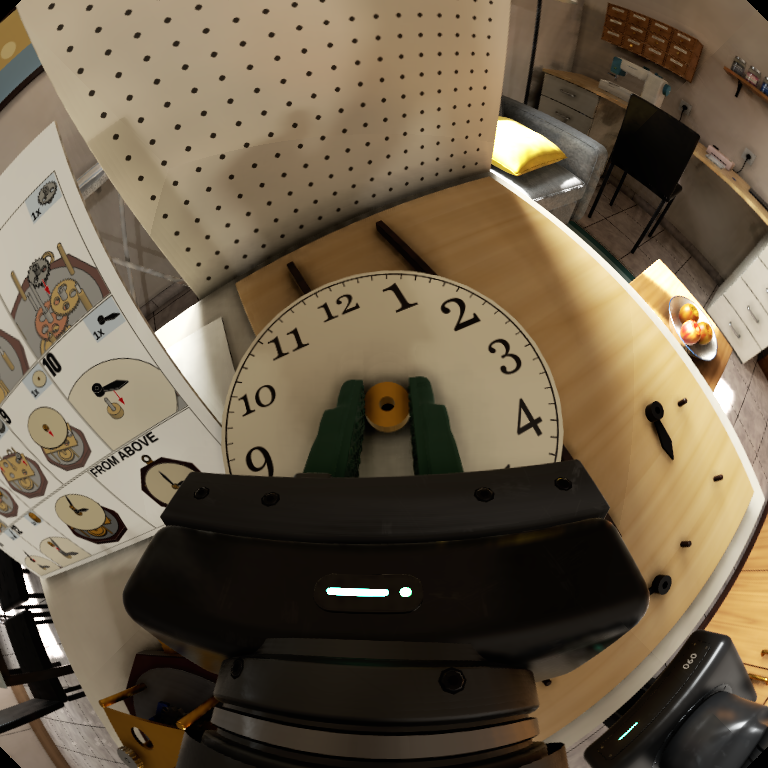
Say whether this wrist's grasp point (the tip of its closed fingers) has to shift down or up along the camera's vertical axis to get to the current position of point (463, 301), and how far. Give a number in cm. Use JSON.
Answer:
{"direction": "up", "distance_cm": 5.9}

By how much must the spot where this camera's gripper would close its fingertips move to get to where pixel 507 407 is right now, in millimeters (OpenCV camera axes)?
(66, 7, 2)

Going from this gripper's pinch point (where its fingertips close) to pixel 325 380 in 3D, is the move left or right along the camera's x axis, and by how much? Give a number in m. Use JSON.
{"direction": "left", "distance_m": 0.035}

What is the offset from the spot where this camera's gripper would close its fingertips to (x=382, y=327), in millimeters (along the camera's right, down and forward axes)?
(-2, -40, 27)

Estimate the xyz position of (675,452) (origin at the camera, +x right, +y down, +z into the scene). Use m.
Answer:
(0.282, 0.066, 0.211)

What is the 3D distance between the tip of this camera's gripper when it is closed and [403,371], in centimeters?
2.1

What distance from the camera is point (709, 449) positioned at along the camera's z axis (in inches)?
8.08

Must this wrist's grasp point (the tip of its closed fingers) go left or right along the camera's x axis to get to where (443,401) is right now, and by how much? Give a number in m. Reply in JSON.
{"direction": "right", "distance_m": 0.031}

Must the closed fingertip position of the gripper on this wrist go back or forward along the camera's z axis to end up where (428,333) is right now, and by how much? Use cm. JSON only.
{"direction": "forward", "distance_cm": 2.3}

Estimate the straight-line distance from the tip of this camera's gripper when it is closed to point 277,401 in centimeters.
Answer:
6.4

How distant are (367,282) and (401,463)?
120 millimetres

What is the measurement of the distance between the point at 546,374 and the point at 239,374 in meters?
0.186

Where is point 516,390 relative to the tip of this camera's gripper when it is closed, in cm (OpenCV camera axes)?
(7.3, -0.2, 0.5)

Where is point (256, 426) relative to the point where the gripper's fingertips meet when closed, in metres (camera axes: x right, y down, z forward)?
(-0.074, 0.018, 0.007)

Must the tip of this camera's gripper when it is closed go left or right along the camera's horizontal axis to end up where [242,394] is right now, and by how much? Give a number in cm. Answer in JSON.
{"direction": "left", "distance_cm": 8.7}

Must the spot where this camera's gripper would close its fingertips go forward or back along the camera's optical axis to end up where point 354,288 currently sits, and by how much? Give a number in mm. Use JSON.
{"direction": "forward", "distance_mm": 40}

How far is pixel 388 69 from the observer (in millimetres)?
209

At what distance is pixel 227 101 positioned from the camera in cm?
17.1

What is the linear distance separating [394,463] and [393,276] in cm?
12.2

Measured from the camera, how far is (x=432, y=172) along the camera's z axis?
36.1 centimetres
